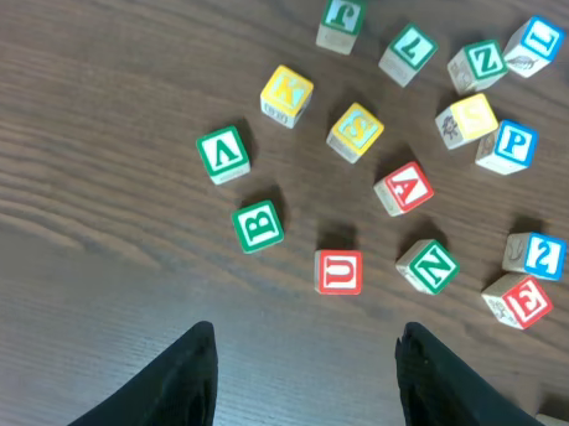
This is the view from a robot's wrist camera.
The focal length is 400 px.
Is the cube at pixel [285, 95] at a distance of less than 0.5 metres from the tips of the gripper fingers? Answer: yes
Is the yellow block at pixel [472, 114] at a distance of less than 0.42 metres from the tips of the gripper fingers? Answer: yes
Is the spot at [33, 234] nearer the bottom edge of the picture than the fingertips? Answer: no
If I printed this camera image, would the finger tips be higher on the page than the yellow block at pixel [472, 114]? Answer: no
